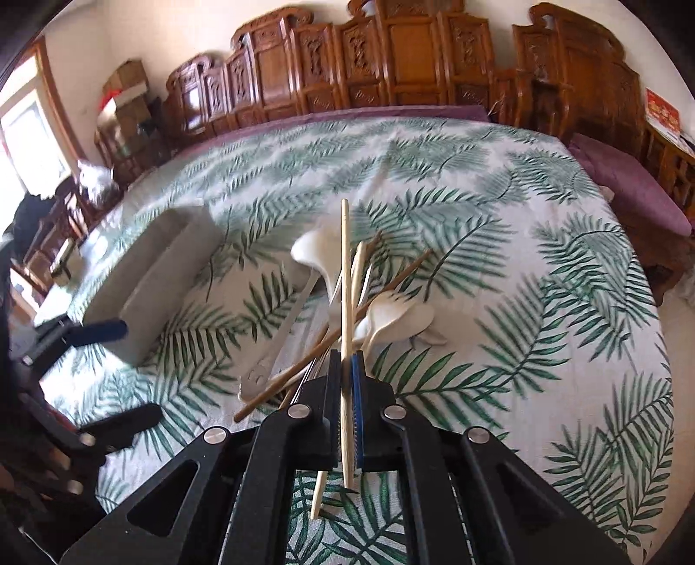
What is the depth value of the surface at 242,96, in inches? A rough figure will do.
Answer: 45
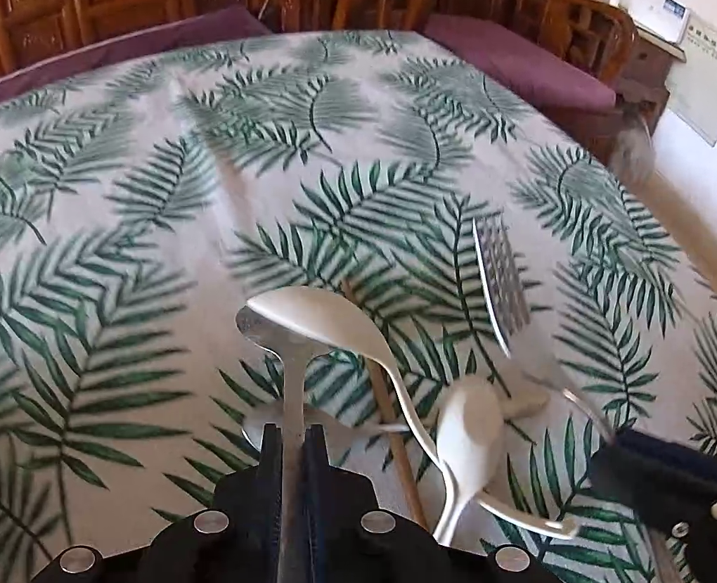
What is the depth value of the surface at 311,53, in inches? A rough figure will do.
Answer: 18
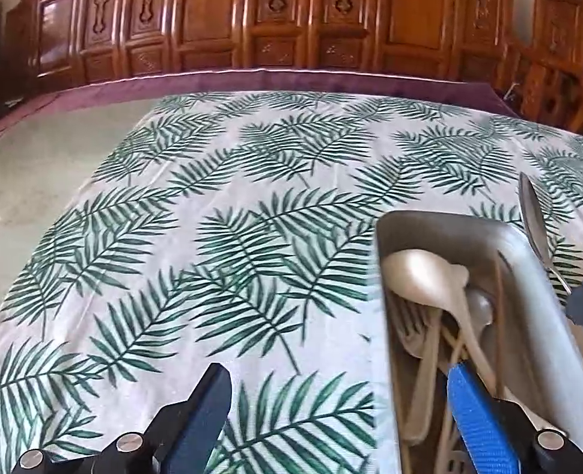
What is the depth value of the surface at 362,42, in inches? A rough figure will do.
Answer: 44
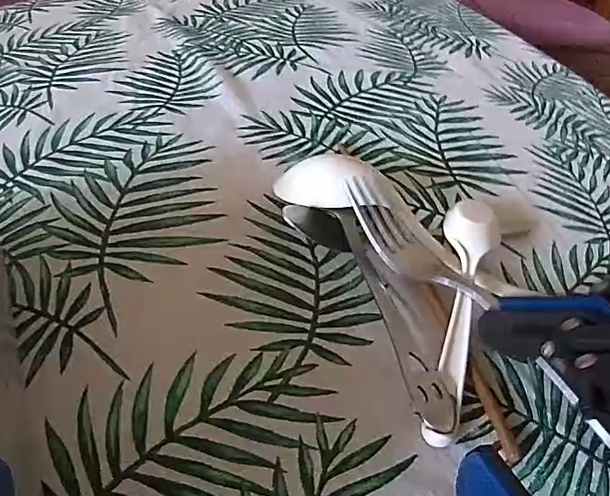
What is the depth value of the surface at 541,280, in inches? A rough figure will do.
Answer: 11
